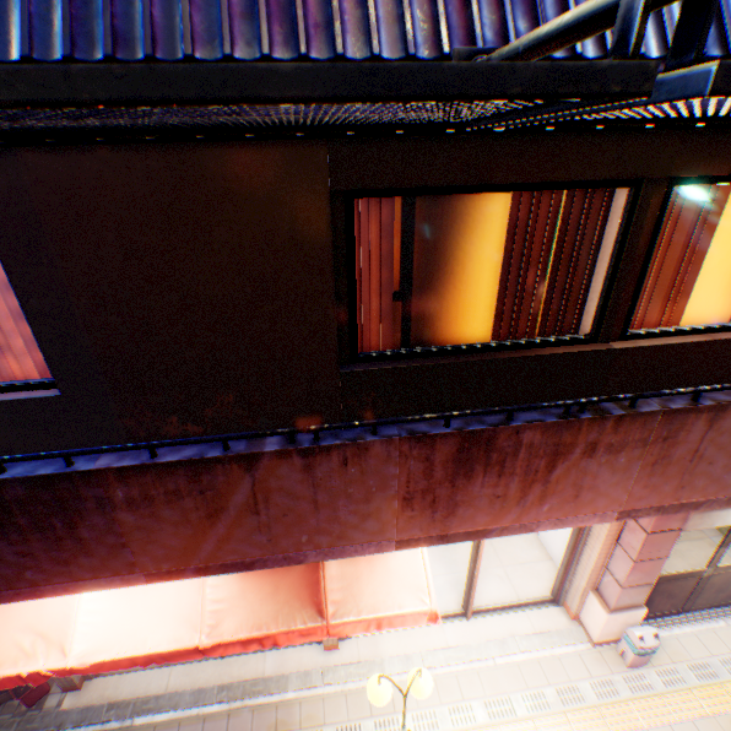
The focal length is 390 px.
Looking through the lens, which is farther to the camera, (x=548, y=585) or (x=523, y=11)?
(x=548, y=585)

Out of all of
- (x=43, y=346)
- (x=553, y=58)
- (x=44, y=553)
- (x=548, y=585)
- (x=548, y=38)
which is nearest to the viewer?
(x=548, y=38)

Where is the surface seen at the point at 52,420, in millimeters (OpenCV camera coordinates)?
(-3016, 531, 3698)

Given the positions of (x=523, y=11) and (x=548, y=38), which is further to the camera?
(x=523, y=11)

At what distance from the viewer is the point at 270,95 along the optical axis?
82 cm

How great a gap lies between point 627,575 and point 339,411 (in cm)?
503

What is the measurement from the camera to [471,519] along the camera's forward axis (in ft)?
10.6

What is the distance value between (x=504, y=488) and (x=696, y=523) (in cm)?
408

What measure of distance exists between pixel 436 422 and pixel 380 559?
2.54 meters

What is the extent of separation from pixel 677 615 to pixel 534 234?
24.0ft

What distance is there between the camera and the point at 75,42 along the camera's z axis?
170 cm

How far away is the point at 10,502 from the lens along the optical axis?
2483 millimetres

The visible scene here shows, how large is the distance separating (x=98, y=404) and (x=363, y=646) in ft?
18.6

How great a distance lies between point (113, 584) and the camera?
118 inches

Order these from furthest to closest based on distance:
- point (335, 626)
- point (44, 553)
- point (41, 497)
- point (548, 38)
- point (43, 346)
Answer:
point (335, 626), point (43, 346), point (44, 553), point (41, 497), point (548, 38)

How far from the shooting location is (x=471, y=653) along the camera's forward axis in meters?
6.31

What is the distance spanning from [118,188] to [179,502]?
2364 millimetres

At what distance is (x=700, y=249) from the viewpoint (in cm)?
433

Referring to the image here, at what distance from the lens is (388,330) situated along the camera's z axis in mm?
4202

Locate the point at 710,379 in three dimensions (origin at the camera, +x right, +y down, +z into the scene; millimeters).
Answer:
(4064, 175, 4715)

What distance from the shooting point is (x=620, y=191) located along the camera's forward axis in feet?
12.6

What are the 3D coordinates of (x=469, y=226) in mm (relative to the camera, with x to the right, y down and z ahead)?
(1065, -1428, 4102)

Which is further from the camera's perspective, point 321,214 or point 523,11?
point 321,214
